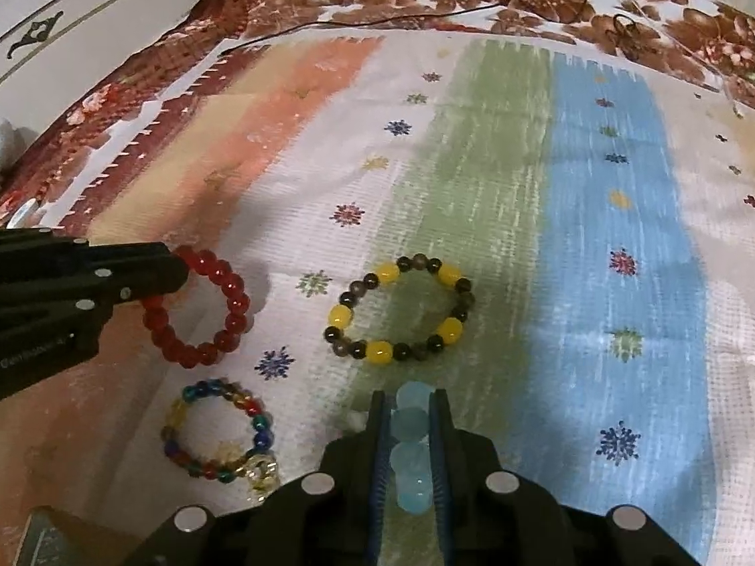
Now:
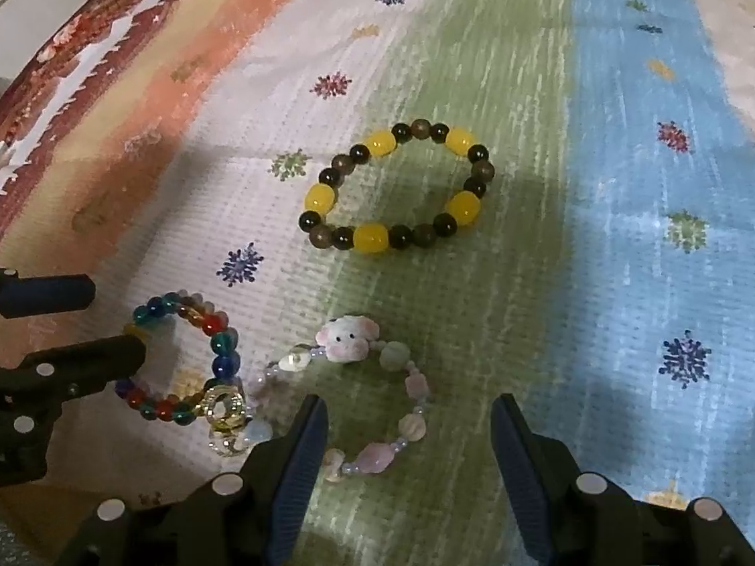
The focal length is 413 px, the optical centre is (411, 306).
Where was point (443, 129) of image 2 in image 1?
[437, 264]
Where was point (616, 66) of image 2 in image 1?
[582, 200]
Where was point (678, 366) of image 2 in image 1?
[612, 449]
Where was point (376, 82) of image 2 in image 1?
[384, 215]
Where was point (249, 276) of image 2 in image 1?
[282, 374]
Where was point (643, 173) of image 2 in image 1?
[594, 297]
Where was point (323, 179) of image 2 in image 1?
[342, 301]
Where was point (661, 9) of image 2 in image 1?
[630, 132]
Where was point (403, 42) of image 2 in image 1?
[407, 177]
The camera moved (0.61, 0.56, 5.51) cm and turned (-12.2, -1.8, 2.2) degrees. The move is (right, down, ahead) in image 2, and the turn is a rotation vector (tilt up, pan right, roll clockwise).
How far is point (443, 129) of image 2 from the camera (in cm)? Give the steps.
Same point in image 1: (437, 264)
Lens distortion: too large to triangulate
Estimated depth ≈ 18.2 cm
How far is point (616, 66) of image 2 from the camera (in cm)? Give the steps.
Same point in image 1: (582, 200)
Lens distortion: too large to triangulate
Estimated depth ≈ 19.5 cm
